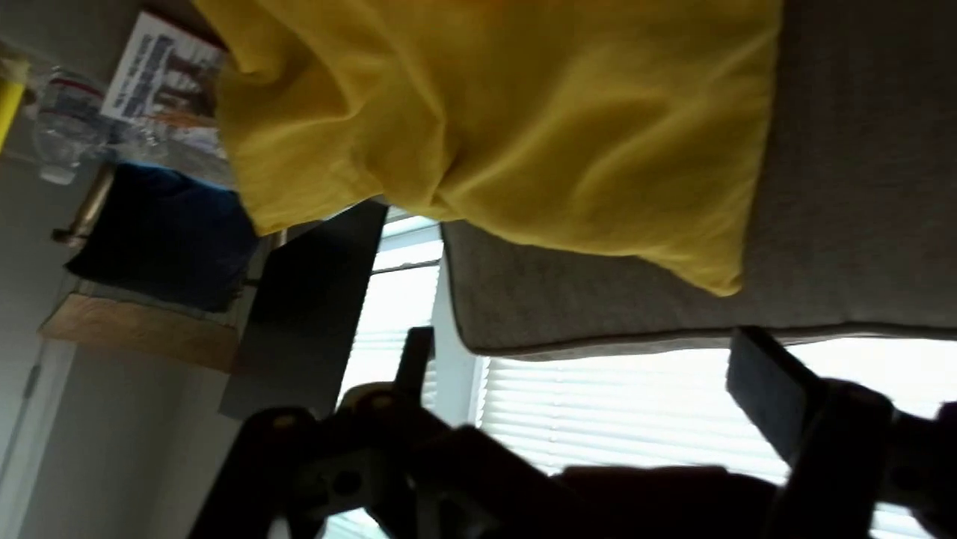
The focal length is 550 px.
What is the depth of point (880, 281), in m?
0.30
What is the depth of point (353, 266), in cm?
81.6
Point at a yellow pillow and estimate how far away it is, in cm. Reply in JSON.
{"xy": [523, 127], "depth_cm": 30.2}
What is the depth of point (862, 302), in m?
0.32
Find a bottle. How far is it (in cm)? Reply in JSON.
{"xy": [67, 123], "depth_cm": 57.9}
